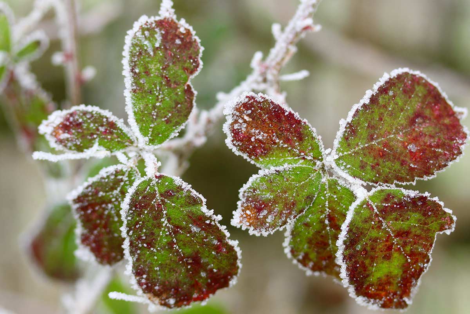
The green leaf at (176,243) width?
(A) 1 inch (B) 2 inches
(A) 1 inch

